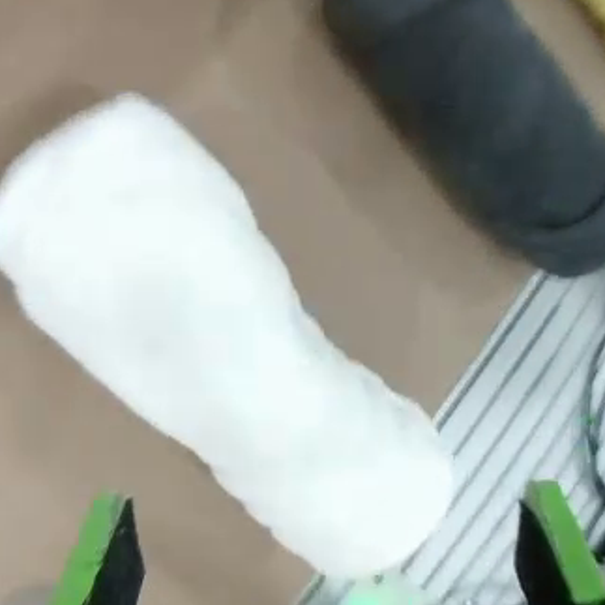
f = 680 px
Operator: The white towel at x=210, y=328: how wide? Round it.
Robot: 7 cm.
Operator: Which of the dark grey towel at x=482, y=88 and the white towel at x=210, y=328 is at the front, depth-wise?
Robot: The white towel.
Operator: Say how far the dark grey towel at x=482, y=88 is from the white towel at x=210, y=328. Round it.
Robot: 16 cm.
